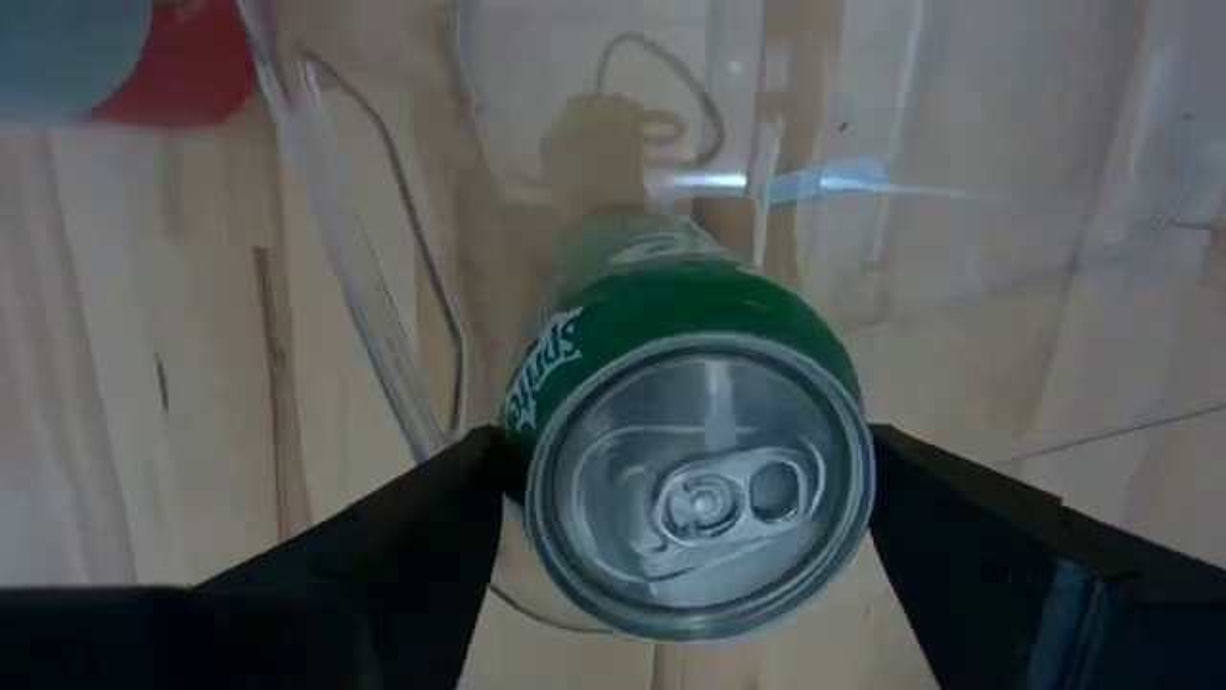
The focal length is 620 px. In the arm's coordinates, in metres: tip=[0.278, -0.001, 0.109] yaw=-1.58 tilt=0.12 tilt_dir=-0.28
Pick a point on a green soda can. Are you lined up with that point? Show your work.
Green soda can: pixel (700, 480)
Spot straight below the gripper: (674, 458)
Offset right in the picture ≈ 0.002 m
Offset up in the picture ≈ 0.001 m
Picture right, in the arm's axes = (cos(yaw), sin(yaw)) = (cos(-1.58), sin(-1.58)) = (-0.009, -1.000)
Picture up, in the arm's axes = (-sin(yaw), cos(yaw)) = (1.000, -0.009)
Move = offset right * picture right + offset up * picture up = 0.002 * (-0.009, -1.000) + 0.001 * (1.000, -0.009) = (0.001, -0.002) m
New position = tip + move = (0.278, -0.001) + (0.001, -0.002) = (0.279, -0.003) m
Length of the move = sqrt(0.001^2 + (-0.002)^2) = 0.002 m
Lined up (within 0.02 m)? 0.002 < 0.02, so yes
